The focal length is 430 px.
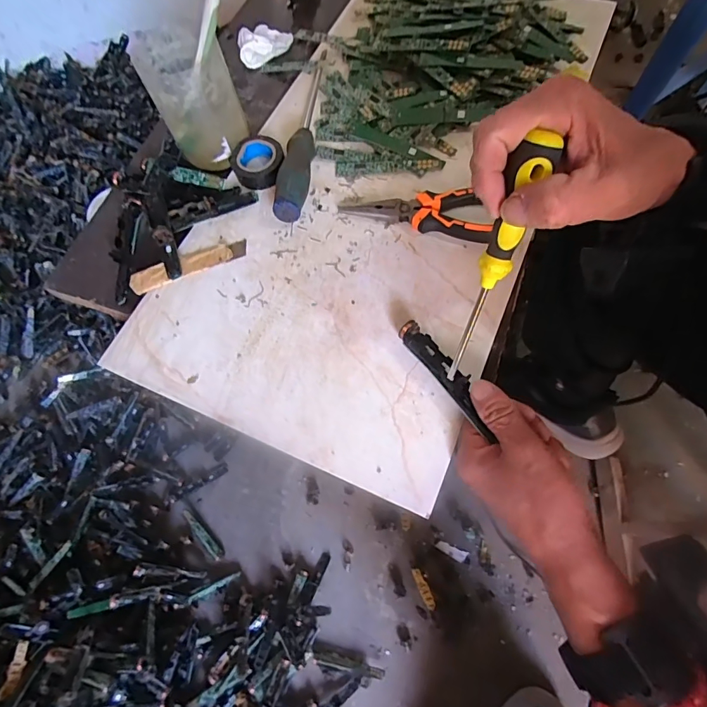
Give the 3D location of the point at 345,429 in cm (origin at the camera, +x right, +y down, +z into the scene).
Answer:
(-0.6, 5.6, 31.9)

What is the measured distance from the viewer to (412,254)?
14.96 inches

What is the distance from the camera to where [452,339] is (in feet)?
1.126

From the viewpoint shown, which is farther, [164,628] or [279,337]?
[164,628]

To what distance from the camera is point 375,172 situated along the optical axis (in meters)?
0.415

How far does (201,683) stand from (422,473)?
561 millimetres

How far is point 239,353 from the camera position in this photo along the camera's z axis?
0.352 meters

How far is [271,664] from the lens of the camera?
61.6cm

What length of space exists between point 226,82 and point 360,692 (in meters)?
0.766

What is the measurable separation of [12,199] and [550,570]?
4.041ft

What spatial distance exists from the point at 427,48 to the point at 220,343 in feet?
1.170

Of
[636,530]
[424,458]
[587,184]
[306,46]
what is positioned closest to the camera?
[587,184]

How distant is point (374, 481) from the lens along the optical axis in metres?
0.303

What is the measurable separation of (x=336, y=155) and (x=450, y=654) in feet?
2.205

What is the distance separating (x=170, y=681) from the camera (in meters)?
0.586

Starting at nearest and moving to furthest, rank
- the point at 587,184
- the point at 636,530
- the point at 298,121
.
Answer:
1. the point at 587,184
2. the point at 298,121
3. the point at 636,530

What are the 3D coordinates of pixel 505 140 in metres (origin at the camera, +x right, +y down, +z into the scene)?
(0.079, -0.111, 0.223)

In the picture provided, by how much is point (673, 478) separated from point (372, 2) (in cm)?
80.1

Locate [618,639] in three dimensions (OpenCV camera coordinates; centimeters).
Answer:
(13.3, 14.3, 21.4)

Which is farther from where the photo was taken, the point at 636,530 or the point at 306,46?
the point at 636,530

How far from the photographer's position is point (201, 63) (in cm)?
35.9

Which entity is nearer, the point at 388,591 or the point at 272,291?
the point at 272,291

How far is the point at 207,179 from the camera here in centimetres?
41.2
